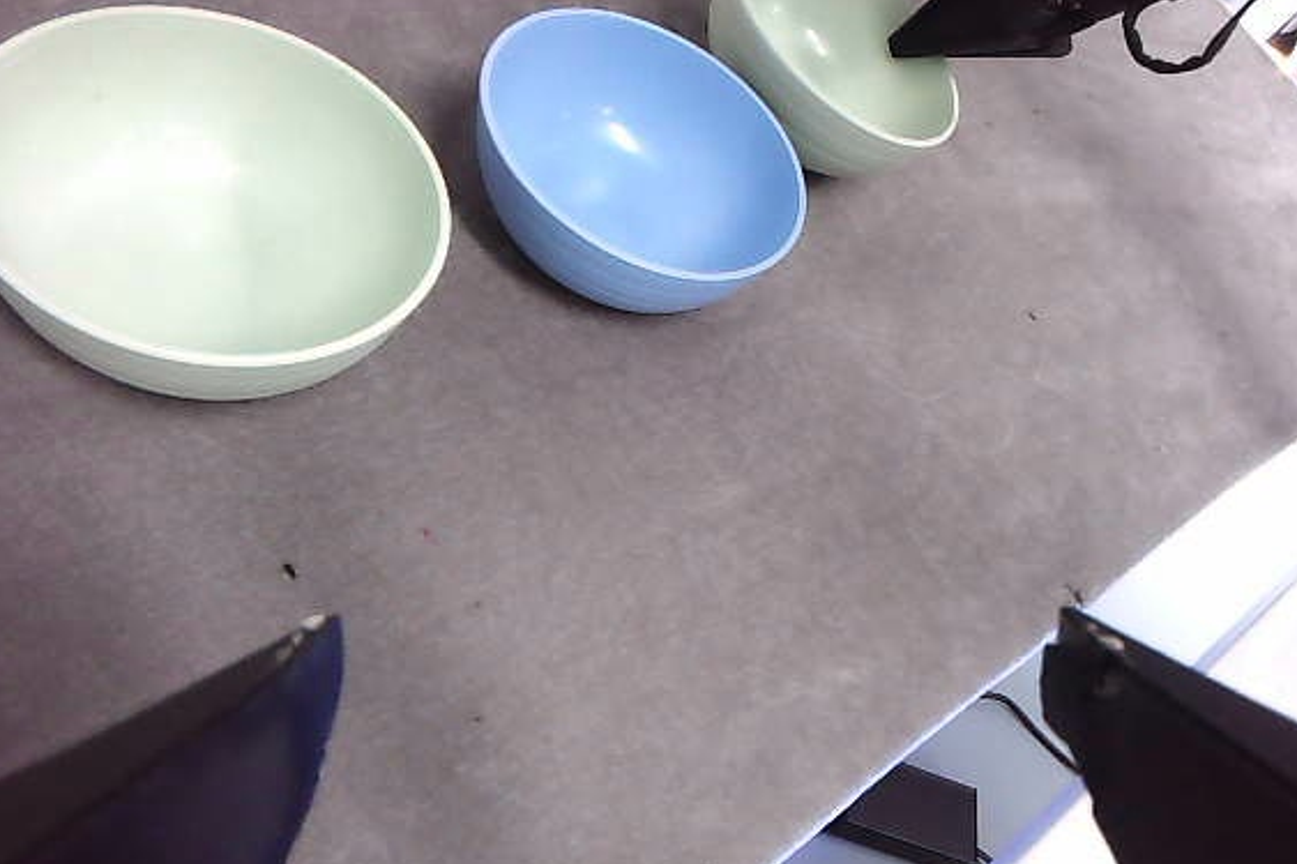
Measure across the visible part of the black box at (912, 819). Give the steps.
Actual span ≈ 10.7 cm
Edge pixels: (899, 858), (928, 772)
Span in pixels = sqrt((928 - 899)^2 + (858 - 772)^2) = 91 px
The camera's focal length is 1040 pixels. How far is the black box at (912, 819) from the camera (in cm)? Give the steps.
Distance = focal length * actual span / span in pixels = 1040 * 10.7 / 91 = 122.3 cm
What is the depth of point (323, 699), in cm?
12.4
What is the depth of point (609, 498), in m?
0.382
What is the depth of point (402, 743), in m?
0.307
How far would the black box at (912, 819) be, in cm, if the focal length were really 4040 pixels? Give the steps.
Distance = focal length * actual span / span in pixels = 4040 * 10.7 / 91 = 475.0 cm
